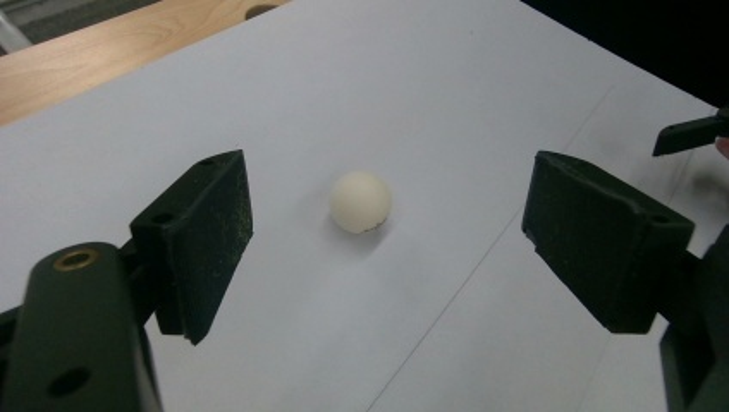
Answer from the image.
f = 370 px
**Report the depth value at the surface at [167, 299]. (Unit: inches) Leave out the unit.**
2.9

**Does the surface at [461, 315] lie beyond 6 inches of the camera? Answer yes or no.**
yes

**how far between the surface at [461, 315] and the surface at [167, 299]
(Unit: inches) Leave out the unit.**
7.6

